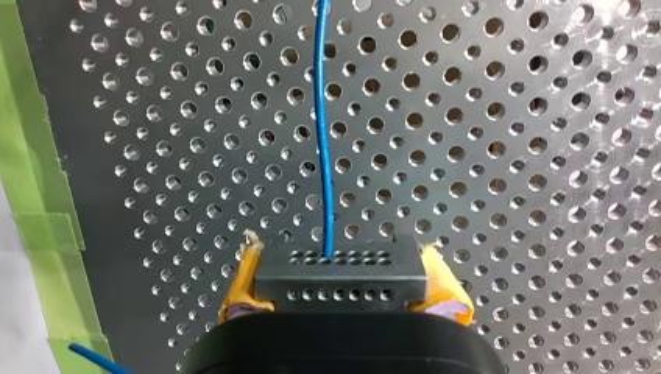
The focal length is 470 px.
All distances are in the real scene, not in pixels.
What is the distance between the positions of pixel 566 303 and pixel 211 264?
21.1cm

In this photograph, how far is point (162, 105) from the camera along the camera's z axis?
0.26 metres

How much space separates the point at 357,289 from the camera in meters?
0.11

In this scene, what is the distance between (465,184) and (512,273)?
0.199 feet

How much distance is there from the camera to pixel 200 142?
265 millimetres

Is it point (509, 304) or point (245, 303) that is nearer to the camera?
point (245, 303)

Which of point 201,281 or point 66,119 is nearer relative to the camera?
point 66,119

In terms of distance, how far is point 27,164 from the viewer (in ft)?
0.92

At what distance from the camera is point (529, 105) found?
23.5 centimetres

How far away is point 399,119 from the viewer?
24.5 centimetres

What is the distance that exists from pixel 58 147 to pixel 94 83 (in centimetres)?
4.7

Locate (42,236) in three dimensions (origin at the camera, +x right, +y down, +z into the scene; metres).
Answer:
(-0.183, 0.023, 0.297)

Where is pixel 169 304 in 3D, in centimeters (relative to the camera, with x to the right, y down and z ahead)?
(-10.6, 6.8, 30.5)

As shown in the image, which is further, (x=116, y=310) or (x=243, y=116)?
(x=116, y=310)

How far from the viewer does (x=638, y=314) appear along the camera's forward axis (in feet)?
0.88

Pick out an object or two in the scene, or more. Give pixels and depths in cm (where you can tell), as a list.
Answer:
- thin blue cable [323, 117]
- black connector [340, 270]: 11.0 cm
- perforated table [505, 156]: 24.5 cm

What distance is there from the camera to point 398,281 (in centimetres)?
10.7

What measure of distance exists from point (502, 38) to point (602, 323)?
17.3cm
